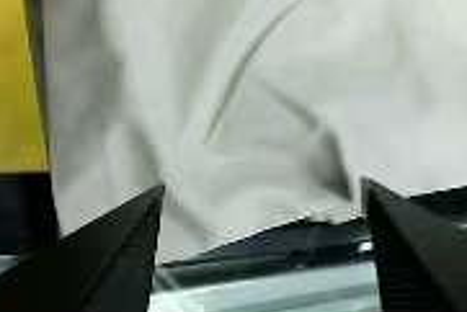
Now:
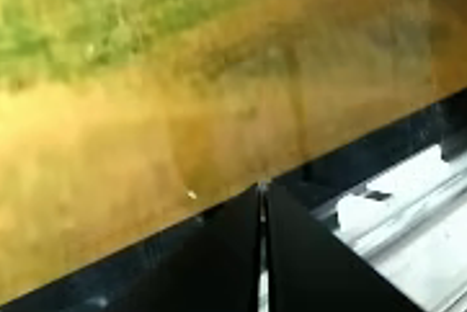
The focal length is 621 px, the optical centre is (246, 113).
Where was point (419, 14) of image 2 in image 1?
out of view
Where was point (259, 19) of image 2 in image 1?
out of view
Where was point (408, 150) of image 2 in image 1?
out of view
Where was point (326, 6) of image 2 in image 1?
out of view
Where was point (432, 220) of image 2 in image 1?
out of view
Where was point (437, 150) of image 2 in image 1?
out of view
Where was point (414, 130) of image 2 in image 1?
out of view
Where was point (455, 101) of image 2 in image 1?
out of view
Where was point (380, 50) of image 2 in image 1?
out of view
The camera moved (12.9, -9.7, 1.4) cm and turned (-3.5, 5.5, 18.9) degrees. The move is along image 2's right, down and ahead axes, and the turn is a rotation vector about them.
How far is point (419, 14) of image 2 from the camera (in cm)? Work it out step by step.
Match in image 1: out of view, so can't triangulate
Depth by eye ≈ 53.0 cm
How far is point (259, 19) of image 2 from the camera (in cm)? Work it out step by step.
Match in image 1: out of view, so can't triangulate
Depth by eye ≈ 41.4 cm
